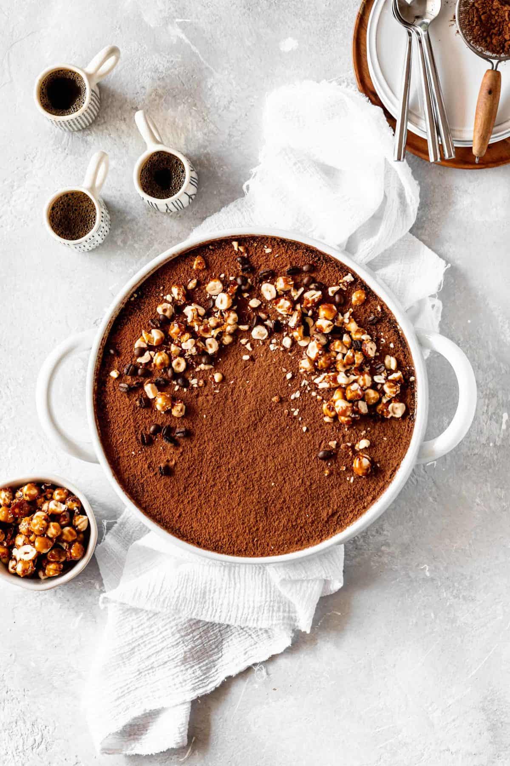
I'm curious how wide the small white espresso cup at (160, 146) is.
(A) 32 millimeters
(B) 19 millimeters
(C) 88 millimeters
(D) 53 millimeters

D

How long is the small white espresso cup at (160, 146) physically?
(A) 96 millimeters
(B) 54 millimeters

A

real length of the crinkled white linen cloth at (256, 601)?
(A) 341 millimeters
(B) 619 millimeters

B

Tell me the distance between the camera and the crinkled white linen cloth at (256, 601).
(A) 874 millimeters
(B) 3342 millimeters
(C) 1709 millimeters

A

